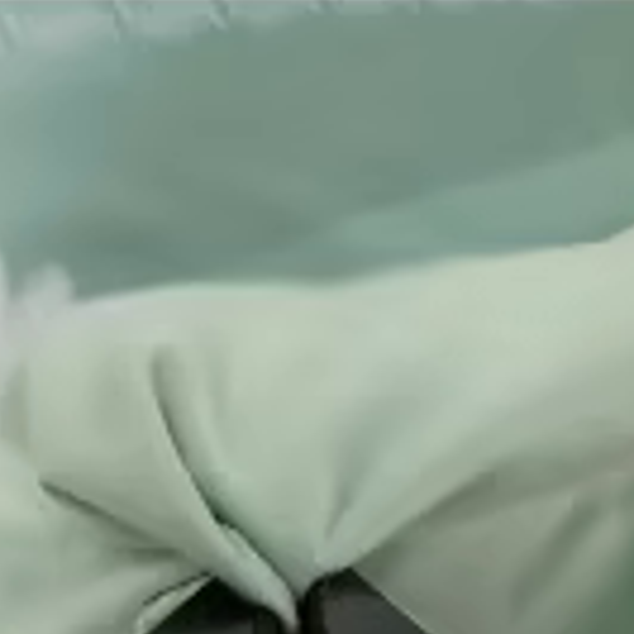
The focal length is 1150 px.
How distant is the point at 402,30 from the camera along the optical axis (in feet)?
1.304

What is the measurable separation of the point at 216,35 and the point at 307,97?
0.035 m

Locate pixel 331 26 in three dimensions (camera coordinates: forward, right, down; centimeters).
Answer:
(38.8, 0.5, -9.6)

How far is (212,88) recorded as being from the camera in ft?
1.216

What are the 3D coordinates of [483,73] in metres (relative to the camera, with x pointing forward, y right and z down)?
(0.408, 0.058, -0.084)

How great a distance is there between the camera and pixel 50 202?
348mm

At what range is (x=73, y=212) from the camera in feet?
1.147

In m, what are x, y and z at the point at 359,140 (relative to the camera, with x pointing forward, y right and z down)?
(0.389, 0.014, -0.059)

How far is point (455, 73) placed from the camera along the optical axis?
40.3 cm

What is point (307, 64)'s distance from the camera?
0.384 meters

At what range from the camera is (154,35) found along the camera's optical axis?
36.5 centimetres

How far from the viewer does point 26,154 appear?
34.7 centimetres

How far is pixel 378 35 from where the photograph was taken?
394 mm
